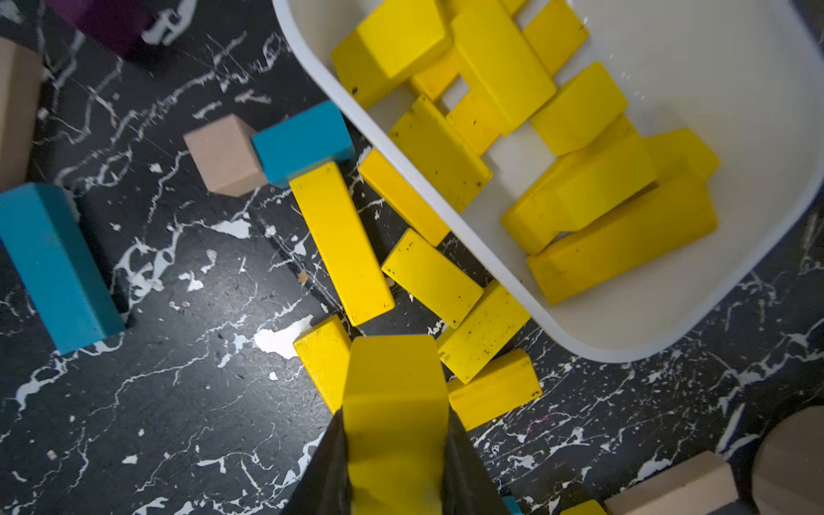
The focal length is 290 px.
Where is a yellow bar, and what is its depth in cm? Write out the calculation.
Position in the image: (319, 188)
Opposite edges: (320, 254), (365, 234)
Apparent size = sqrt((365 - 320)^2 + (254 - 234)^2) = 49 px
Physical size ≈ 2.9 cm
Depth = focal length * physical size / apparent size = 290 * 2.9 / 49 = 17.2 cm
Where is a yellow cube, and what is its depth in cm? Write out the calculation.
Position in the image: (588, 104)
Opposite edges: (561, 88), (598, 134)
Apparent size = sqrt((598 - 561)^2 + (134 - 88)^2) = 59 px
Physical size ≈ 3.1 cm
Depth = focal length * physical size / apparent size = 290 * 3.1 / 59 = 15.2 cm
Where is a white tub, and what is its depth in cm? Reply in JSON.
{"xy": [716, 67], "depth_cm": 14.8}
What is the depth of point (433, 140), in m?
0.17
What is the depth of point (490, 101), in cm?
15.7
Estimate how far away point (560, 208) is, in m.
0.15
